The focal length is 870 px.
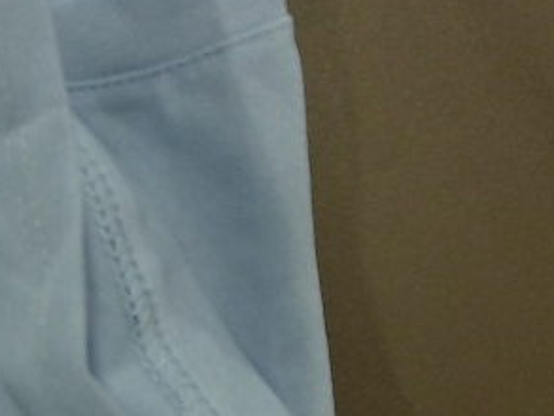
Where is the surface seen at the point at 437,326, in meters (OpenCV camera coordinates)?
(0.030, 0.023, 0.172)

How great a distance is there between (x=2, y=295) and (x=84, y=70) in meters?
0.047

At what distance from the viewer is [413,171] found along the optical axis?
173mm

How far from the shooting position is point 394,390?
0.171m

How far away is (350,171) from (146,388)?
0.057 metres

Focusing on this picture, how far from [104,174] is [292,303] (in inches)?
1.73

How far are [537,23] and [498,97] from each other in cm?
1.6

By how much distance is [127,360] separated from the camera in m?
0.162

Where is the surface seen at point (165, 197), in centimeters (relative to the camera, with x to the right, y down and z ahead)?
(-2.2, -0.2, 17.1)

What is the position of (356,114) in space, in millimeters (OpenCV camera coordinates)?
(15, -18, 173)

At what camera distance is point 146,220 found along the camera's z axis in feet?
0.553

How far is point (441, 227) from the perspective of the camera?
6.79 inches

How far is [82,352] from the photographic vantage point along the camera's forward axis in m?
0.160

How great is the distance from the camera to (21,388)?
0.540ft

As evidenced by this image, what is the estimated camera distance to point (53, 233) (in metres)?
0.164

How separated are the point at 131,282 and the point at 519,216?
0.245ft

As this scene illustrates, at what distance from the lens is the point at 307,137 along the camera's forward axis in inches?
6.90

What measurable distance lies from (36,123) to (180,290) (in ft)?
0.140
